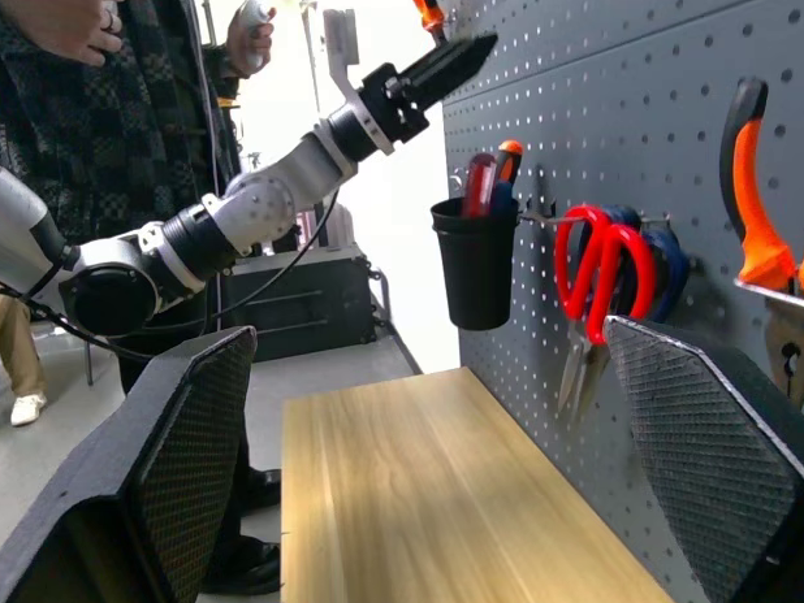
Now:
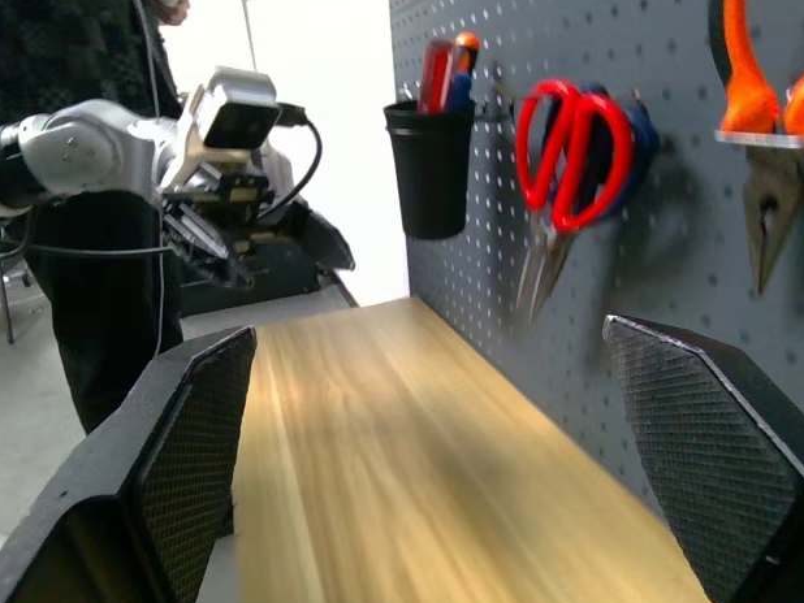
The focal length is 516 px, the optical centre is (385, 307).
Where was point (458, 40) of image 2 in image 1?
[501, 147]
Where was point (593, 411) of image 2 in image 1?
[637, 512]
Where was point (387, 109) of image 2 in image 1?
[433, 211]
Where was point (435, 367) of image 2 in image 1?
[481, 446]
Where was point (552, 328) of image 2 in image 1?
[595, 422]
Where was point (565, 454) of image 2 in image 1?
[608, 554]
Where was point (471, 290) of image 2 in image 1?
[518, 370]
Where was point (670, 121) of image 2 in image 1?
[700, 248]
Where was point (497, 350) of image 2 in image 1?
[543, 433]
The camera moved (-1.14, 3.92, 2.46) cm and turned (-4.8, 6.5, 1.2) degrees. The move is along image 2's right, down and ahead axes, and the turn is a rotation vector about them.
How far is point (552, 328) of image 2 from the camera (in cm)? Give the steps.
Same point in image 1: (595, 422)
Lens distortion: small
Corrected for the turn = (595, 422) rotated by (4.8, -6.5, -1.2) degrees = (529, 370)
Shift in y = 370 - 328 = 42 px
Pixels from centre = 370 - 307 = 63 px
Depth = (focal length × move down - pixels from centre × move ahead) / shift = (516 × 3.92 - 63 × 2.46) / 42 = (2022.72 - 154.98) / 42 = 1867.74 / 42 = 44.5 cm
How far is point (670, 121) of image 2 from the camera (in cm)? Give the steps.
Same point in image 1: (700, 248)
Lens distortion: small
Corrected for the turn = (700, 248) rotated by (4.8, -6.5, -1.2) degrees = (626, 203)
Shift in y = 203 - 121 = 82 px
Pixels from centre = 203 - 307 = -104 px
Depth = (focal length × move down - pixels from centre × move ahead) / shift = (516 × 3.92 - (-104) × 2.46) / 82 = (2022.72 - (-255.84)) / 82 = 2278.56 / 82 = 27.8 cm
